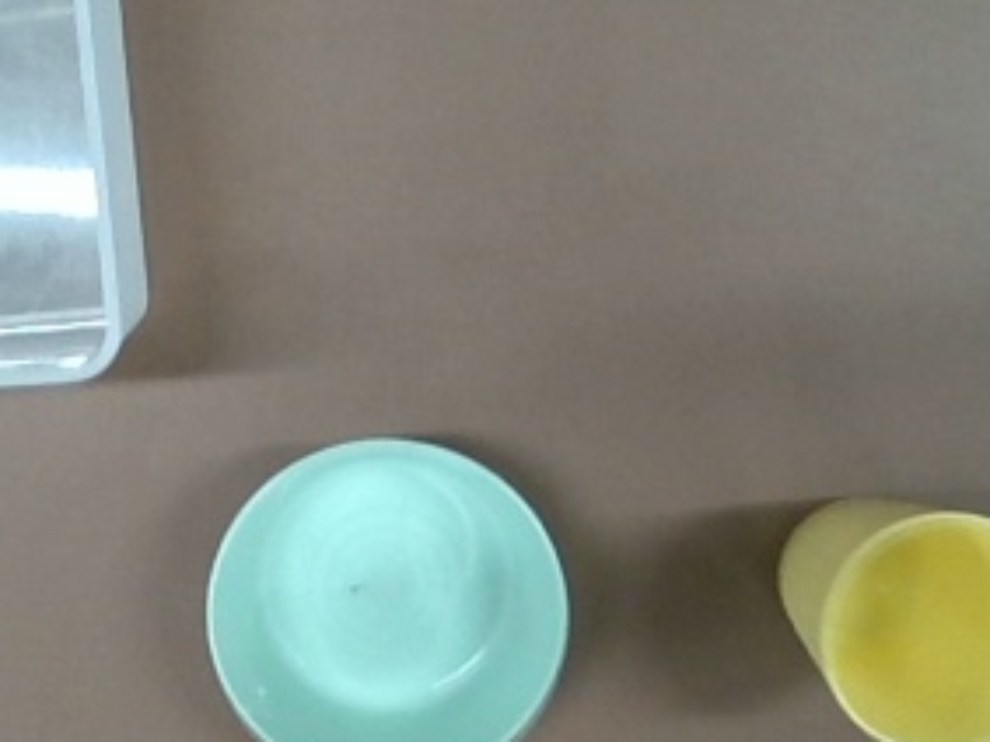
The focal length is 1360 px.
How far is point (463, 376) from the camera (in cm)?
48.3
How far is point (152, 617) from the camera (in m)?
0.496
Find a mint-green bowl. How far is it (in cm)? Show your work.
Pixel: (386, 614)
Edge pixels: (208, 617), (564, 617)
Size in pixels = 564 - 208 = 356 px
Actual size ~ 12.4 cm
Depth = focal length * actual size / size in pixels = 1360 * 12.4 / 356 = 47.4 cm
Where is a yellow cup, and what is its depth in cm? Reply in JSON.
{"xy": [939, 624], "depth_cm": 46.4}
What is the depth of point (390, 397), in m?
0.484
